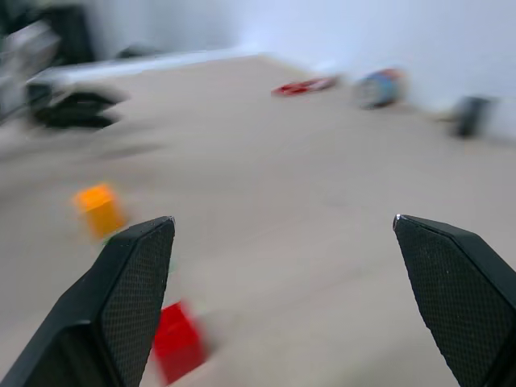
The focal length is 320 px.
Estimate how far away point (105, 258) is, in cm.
6.9
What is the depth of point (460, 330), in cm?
7.0
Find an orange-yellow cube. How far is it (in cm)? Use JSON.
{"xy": [97, 203], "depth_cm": 29.8}
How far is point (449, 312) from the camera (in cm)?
7.4
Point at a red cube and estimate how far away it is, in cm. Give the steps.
Location: (178, 347)
Endpoints: (154, 352), (196, 331)
Span in pixels = √((196 - 154)² + (352 - 331)²) = 47 px
Actual span ≈ 2.6 cm
Distance = focal length · actual span / span in pixels = 320 · 2.6 / 47 = 17.7 cm
